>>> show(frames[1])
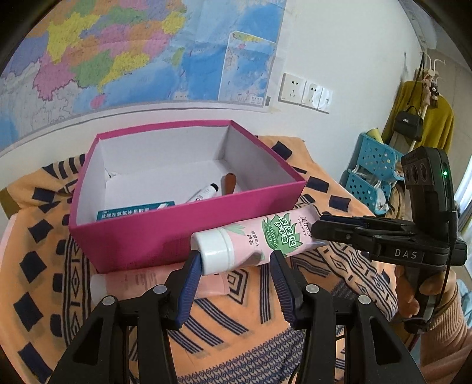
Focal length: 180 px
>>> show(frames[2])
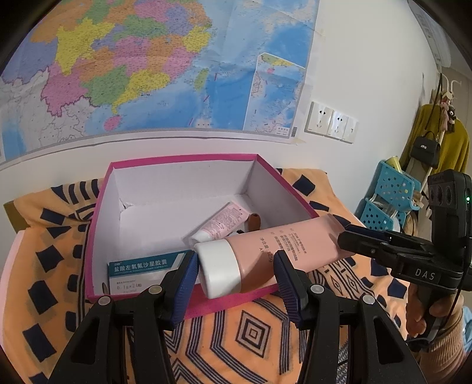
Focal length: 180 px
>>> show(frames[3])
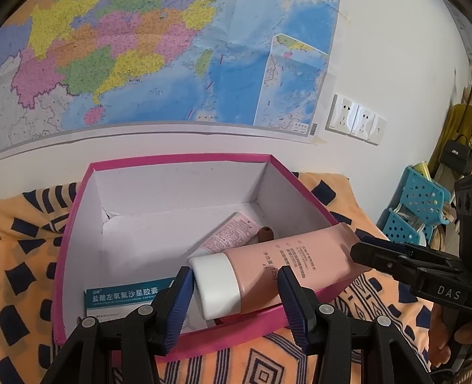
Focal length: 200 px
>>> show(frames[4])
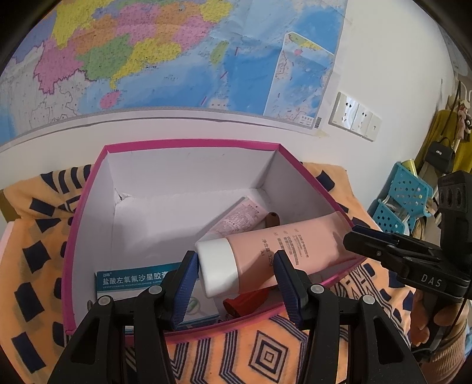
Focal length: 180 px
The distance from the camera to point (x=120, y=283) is 138 millimetres.
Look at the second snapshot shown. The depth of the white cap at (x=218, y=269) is 110 millimetres.
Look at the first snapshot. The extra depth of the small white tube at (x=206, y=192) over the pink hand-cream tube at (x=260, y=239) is 171 millimetres.
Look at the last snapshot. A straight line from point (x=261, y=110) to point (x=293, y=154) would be 140 millimetres long.
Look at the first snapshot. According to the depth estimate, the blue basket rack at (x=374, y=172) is 694 millimetres from the camera.
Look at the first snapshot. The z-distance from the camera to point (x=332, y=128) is 590 millimetres.
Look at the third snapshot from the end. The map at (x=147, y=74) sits 228 millimetres from the camera.
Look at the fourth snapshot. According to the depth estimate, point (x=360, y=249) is 132 millimetres from the camera.
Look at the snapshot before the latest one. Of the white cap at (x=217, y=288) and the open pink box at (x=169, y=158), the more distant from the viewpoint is the open pink box.
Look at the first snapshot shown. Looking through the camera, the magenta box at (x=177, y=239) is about 188 millimetres away.
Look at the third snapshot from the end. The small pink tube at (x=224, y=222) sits 310 millimetres from the camera.
